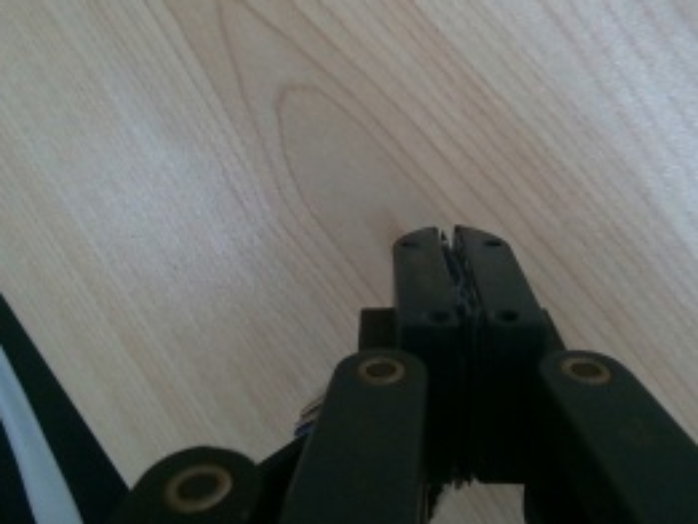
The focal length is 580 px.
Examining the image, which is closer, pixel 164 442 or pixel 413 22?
pixel 413 22

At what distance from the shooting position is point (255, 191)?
0.469ft

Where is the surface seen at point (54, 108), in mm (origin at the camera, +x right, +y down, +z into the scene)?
(-76, -40, 157)

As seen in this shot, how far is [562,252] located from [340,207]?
0.051m

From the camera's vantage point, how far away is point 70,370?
166 millimetres

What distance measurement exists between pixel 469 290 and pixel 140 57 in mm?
106

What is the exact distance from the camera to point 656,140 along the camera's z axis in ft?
0.378

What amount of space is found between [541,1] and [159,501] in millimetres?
115

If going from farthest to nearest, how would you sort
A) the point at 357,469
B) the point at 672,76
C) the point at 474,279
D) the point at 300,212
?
1. the point at 300,212
2. the point at 672,76
3. the point at 474,279
4. the point at 357,469

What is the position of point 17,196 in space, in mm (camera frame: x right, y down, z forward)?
(-89, -18, 164)

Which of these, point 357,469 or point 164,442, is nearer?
point 357,469

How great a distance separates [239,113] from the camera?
0.464ft

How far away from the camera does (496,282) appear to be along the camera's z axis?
0.087 metres

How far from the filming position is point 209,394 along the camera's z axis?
0.505 feet

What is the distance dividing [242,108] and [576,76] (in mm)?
77

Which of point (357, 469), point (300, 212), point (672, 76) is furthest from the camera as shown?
point (300, 212)

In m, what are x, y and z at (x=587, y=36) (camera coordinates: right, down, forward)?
(0.050, -0.047, 0.116)

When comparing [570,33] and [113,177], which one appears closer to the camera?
[570,33]

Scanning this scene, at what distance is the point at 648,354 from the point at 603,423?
72 mm

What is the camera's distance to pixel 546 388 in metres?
0.068

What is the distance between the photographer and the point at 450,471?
0.273 ft

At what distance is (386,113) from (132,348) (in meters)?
0.091

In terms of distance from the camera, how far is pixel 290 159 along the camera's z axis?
13.9cm
